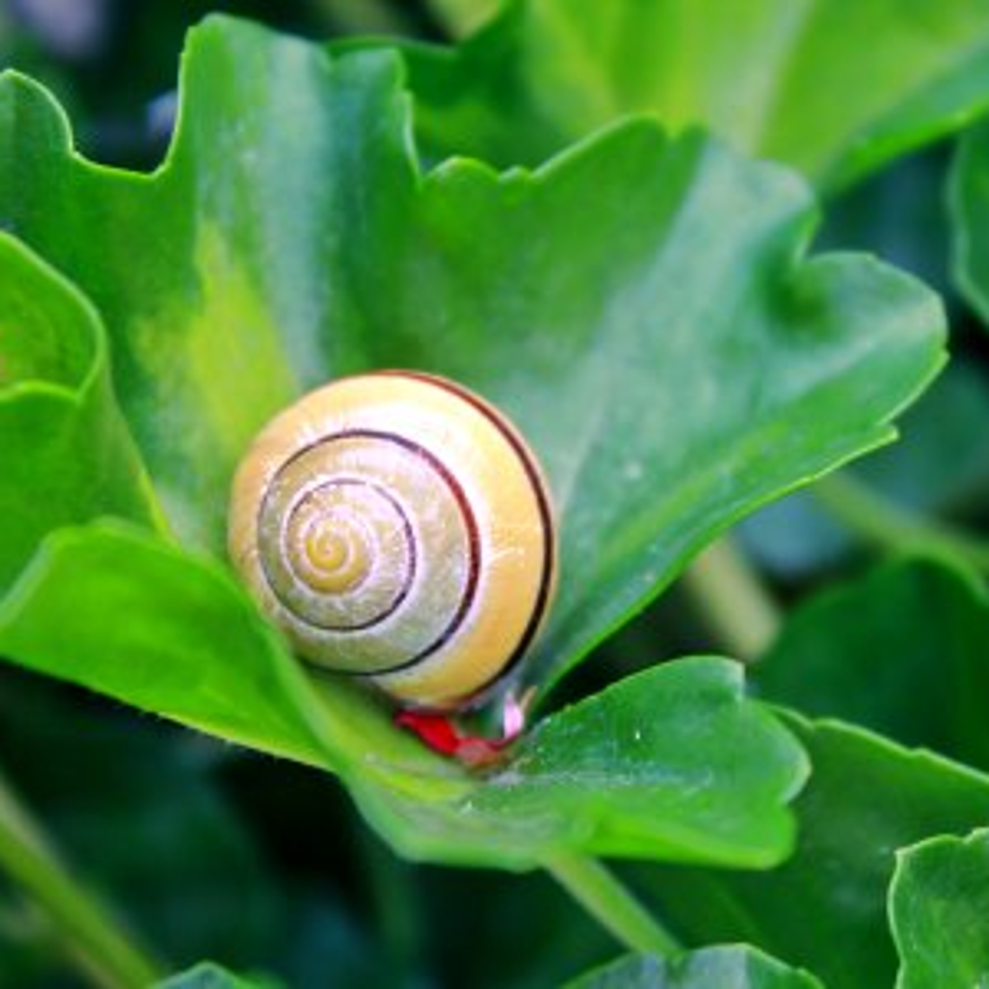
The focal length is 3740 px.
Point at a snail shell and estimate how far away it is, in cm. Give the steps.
Location: (397, 535)
Edges: (281, 413), (515, 660)
Span in the image = √((515 − 281)² + (660 − 413)²) = 340 px
True span ≈ 2.1 cm
Depth = focal length × true span / span in the image = 3740 × 2.1 / 340 = 23.1 cm
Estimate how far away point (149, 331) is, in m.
0.225
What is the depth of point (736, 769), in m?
0.209
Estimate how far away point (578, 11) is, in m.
0.260
